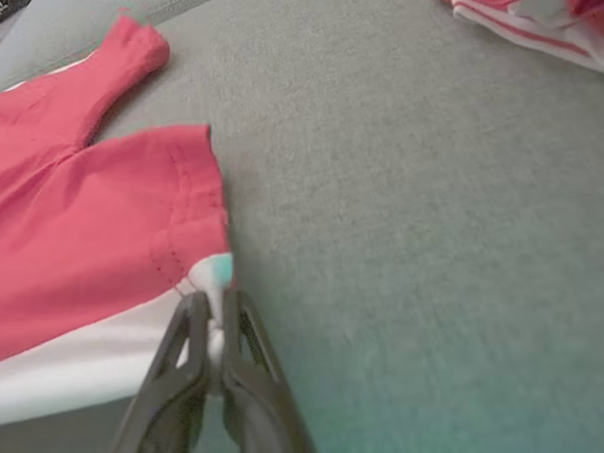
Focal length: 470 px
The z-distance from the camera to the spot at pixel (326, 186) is 19 centimeters.
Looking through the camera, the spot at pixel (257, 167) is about 20 centimeters away.
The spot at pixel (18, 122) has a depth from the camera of 28 centimeters.
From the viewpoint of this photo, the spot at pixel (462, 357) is 14 centimeters away.
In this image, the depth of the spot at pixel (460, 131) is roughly 19 centimeters.
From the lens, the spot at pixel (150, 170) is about 19 centimeters away.
